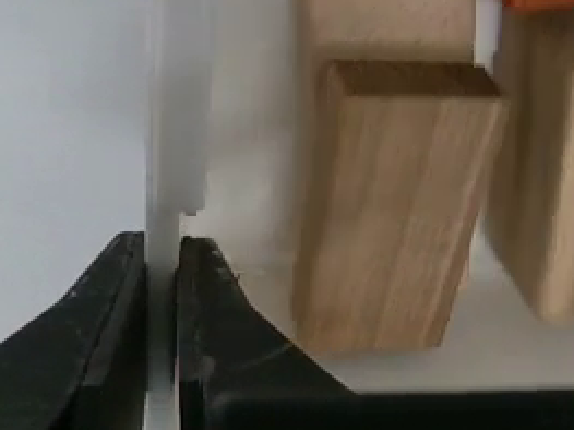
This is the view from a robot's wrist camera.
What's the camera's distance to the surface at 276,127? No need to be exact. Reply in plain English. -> Seen from the camera, the surface at 276,127 lies at a depth of 0.17 metres.
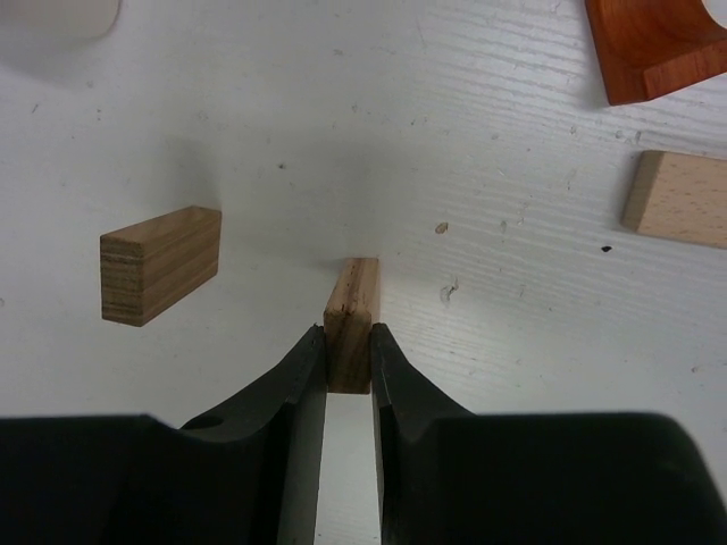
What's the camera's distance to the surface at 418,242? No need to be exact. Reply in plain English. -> Seen from the camera, the surface at 418,242 lies at a depth of 0.19 metres.
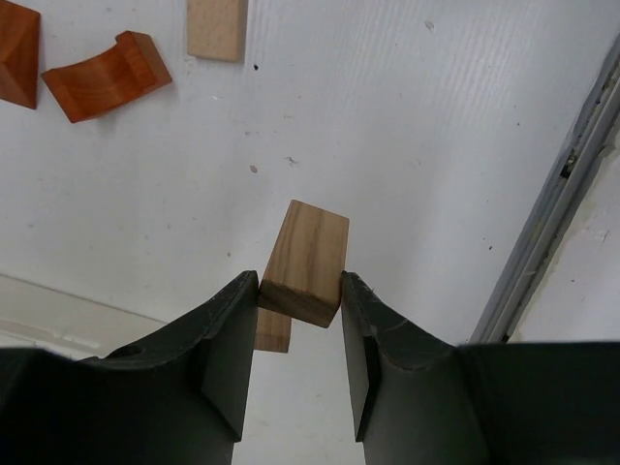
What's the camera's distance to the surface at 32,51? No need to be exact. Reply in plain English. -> Seen from the camera, the surface at 32,51 lies at a depth of 0.23 metres.
